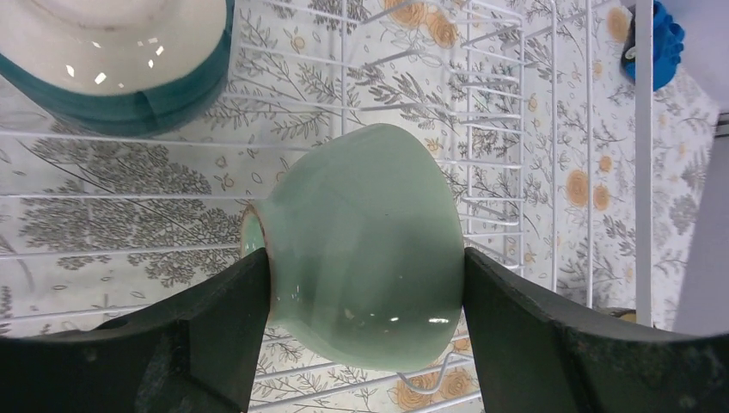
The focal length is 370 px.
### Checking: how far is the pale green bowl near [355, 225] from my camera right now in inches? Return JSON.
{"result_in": 5.1}

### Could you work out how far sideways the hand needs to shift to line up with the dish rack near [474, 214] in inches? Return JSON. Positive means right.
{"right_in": 3.8}

